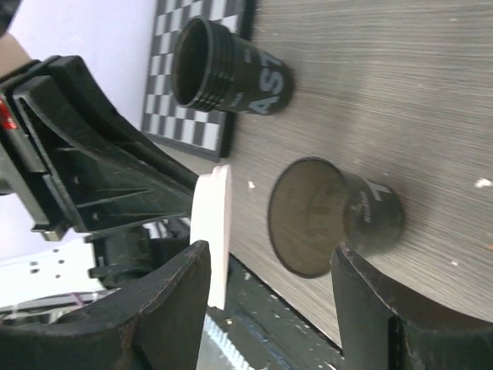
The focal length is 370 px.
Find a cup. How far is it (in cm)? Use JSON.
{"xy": [360, 207], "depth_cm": 24.7}
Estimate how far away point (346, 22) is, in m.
0.364
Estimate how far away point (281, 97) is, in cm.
40.7
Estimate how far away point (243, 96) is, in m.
0.371
